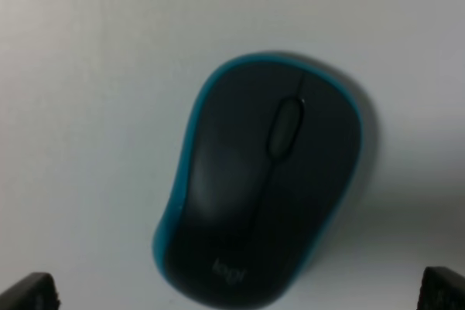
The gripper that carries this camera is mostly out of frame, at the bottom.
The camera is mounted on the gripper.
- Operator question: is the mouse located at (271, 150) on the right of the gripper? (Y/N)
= Y.
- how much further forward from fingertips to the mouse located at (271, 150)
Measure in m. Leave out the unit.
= 0.044
